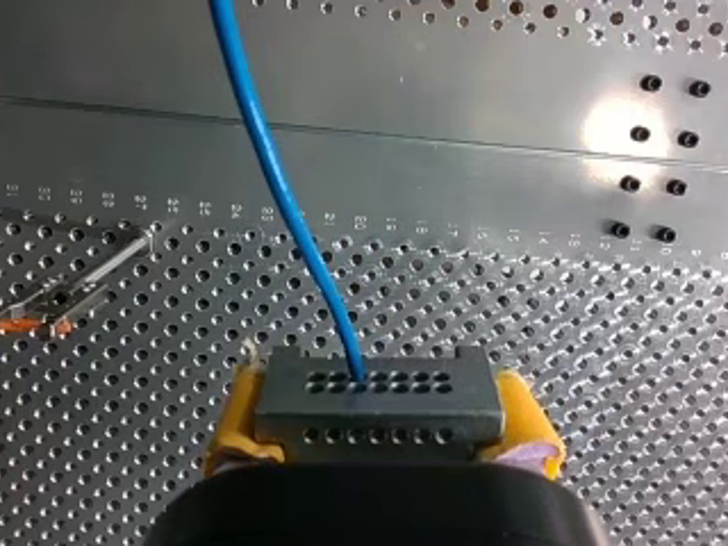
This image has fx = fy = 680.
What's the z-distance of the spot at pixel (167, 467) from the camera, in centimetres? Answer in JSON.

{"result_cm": 49.1}

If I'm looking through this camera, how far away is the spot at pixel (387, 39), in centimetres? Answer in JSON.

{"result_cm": 41.1}

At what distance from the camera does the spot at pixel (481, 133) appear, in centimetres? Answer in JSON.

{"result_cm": 42.6}

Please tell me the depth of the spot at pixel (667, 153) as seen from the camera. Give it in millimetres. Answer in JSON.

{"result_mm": 430}

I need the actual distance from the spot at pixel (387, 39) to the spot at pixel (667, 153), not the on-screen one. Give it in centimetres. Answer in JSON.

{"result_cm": 18.7}

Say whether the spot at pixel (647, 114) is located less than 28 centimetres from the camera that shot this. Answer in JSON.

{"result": false}

